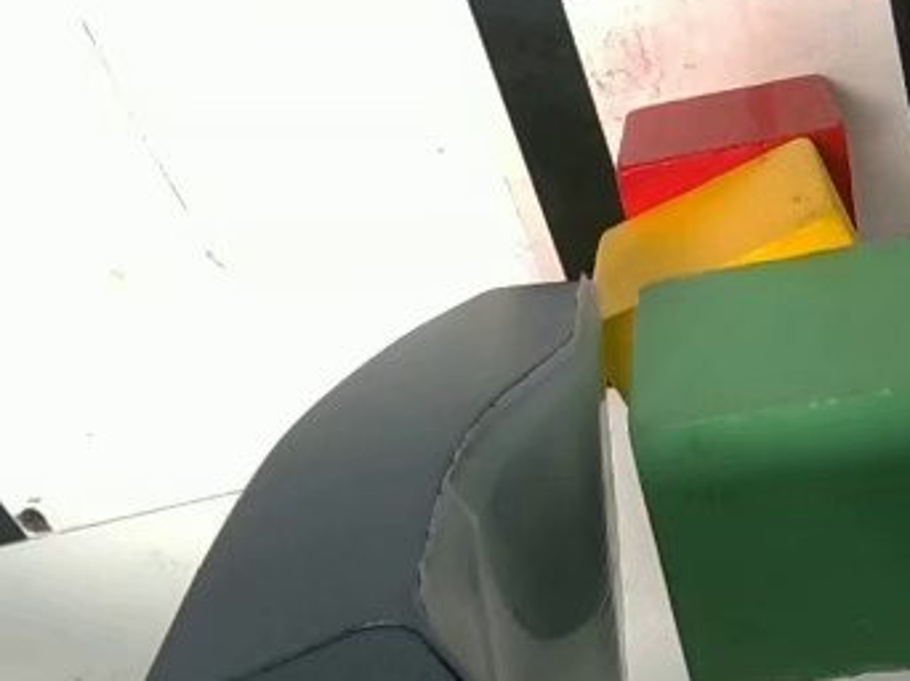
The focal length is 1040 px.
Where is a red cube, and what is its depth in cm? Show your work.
Location: (730, 134)
Endpoints: (621, 146), (847, 146)
Span in the image = 847 − 621 = 226 px
Actual span ≈ 4.1 cm
Distance from the camera = focal length × actual span ÷ span in the image = 1040 × 4.1 ÷ 226 = 18.9 cm
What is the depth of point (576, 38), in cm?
21.0
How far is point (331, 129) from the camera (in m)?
0.223
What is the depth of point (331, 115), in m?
0.222
